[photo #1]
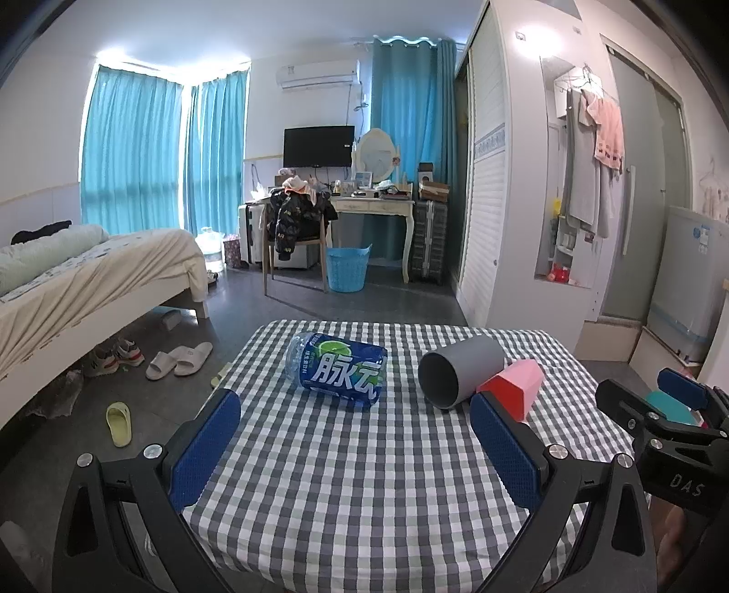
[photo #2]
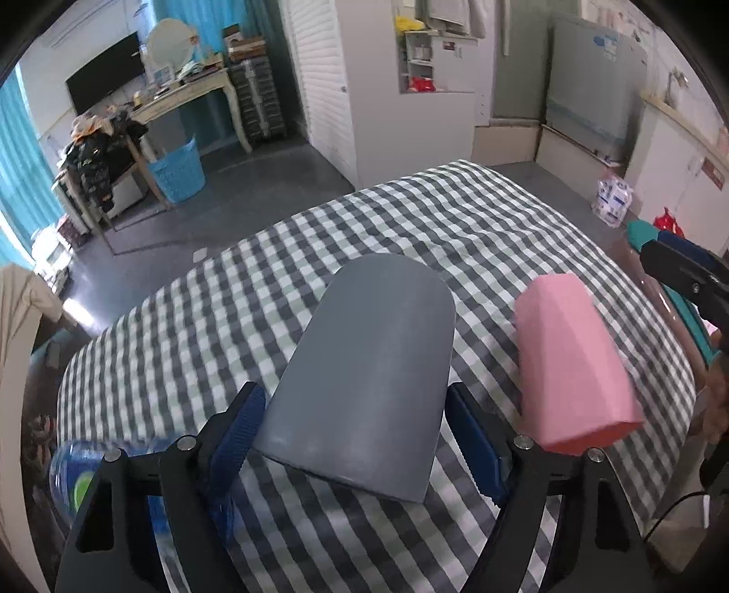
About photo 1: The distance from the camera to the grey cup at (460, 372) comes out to 0.285 m.
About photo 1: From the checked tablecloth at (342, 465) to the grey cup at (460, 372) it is 0.157 m.
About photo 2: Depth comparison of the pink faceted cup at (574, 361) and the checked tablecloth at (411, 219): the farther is the checked tablecloth.
